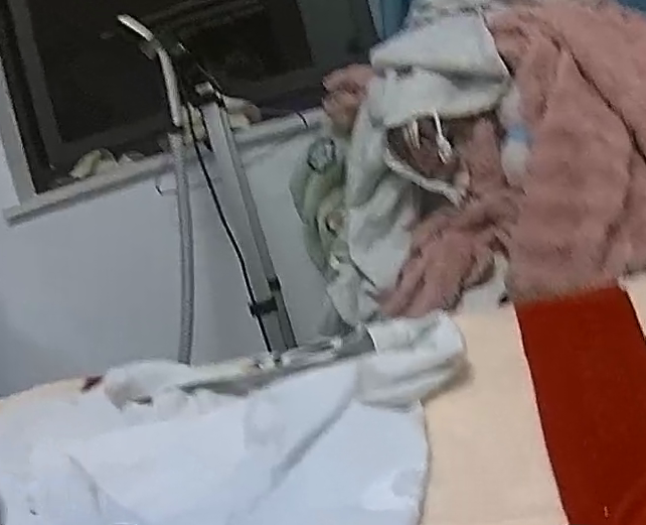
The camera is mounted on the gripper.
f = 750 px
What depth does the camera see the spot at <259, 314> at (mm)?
I'd estimate 1426 millimeters.
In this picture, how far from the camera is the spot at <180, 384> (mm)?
I'd estimate 569 millimeters.
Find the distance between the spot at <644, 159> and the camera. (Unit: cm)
Maybe 103.6 centimeters.
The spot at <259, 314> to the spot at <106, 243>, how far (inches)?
The distance is about 22.4 inches.
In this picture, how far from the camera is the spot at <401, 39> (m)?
I'd say 1.244 meters.
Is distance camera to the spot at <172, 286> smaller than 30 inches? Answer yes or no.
no
